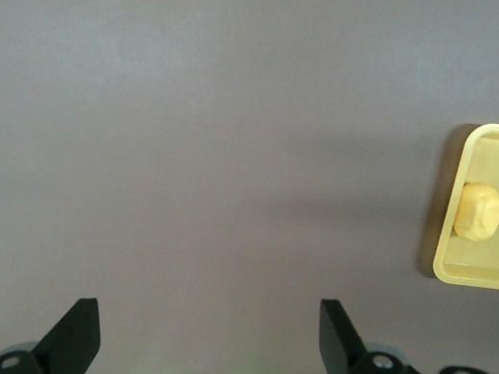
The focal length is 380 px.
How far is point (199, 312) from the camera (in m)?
0.67
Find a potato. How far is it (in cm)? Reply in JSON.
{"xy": [480, 212], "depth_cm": 57.3}
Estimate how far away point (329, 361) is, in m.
0.14
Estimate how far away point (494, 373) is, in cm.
67.8
